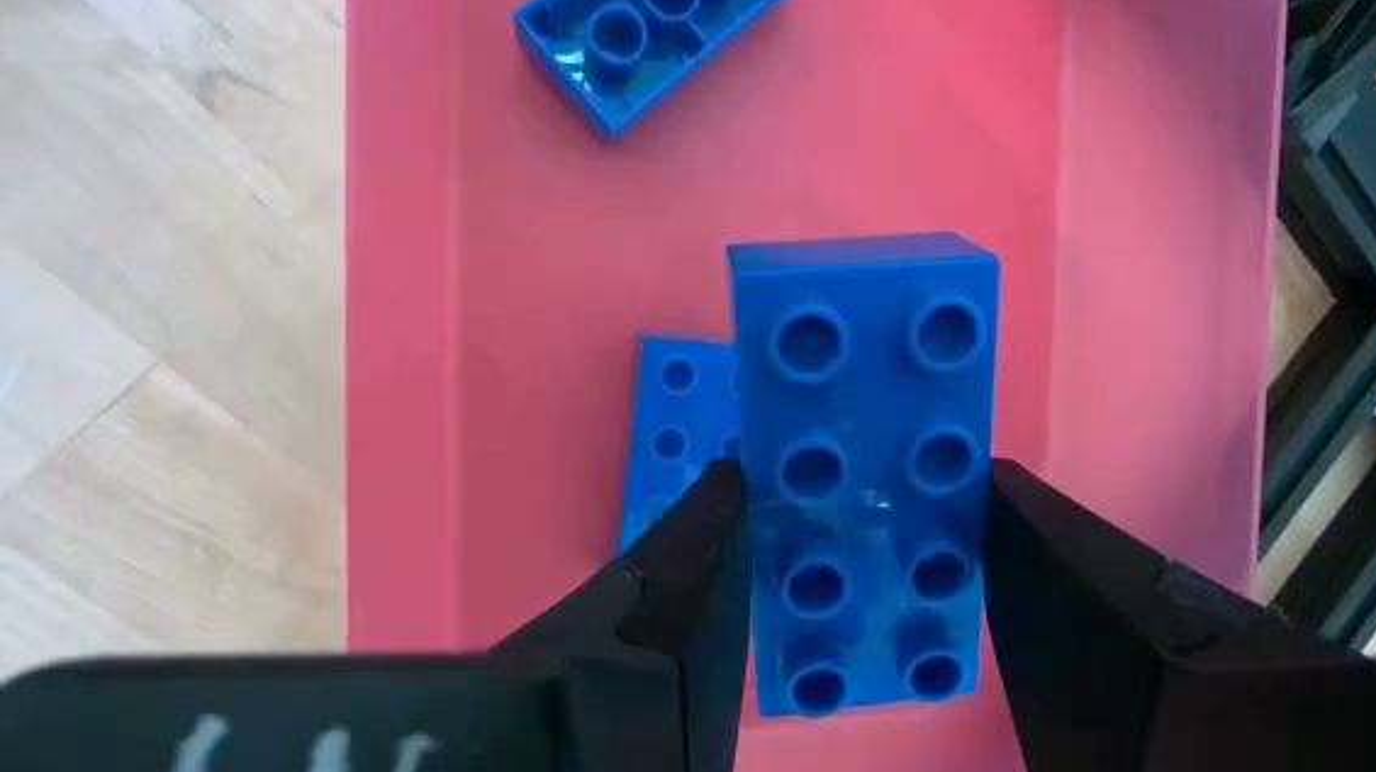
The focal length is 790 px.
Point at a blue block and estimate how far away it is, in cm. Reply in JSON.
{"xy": [858, 463], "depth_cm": 9.6}
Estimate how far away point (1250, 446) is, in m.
0.173
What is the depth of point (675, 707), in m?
0.059
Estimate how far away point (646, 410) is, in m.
0.180
